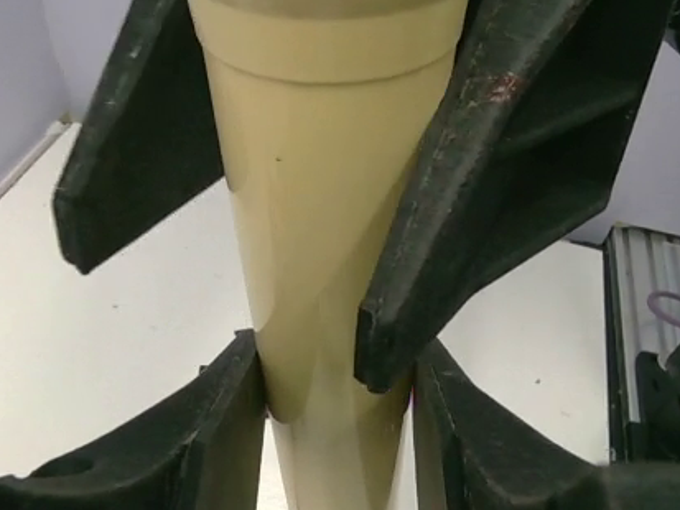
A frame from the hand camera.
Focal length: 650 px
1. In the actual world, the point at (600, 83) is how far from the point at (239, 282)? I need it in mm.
611
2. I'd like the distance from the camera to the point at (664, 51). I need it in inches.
25.7
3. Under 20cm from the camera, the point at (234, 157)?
Yes
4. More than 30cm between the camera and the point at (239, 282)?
Yes
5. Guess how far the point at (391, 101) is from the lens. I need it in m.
0.079
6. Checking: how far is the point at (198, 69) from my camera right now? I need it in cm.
11.2
